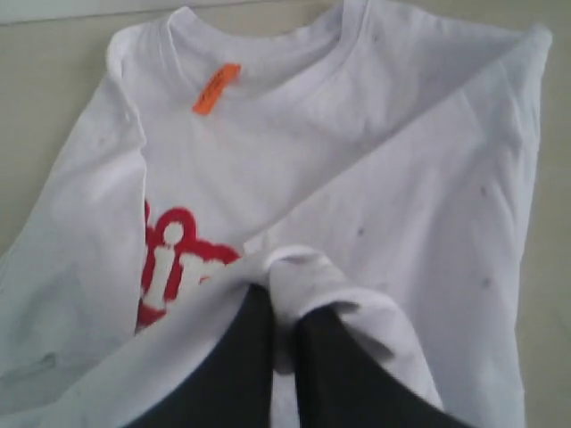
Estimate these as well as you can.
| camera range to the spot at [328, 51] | 32 centimeters |
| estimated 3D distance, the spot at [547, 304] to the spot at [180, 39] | 34 centimeters |
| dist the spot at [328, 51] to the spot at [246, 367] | 28 centimeters |
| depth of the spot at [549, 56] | 25 centimeters |
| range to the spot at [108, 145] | 39 centimeters |
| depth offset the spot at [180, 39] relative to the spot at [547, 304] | 17 centimeters |
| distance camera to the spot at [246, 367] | 8 centimeters |
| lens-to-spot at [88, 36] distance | 46 centimeters |
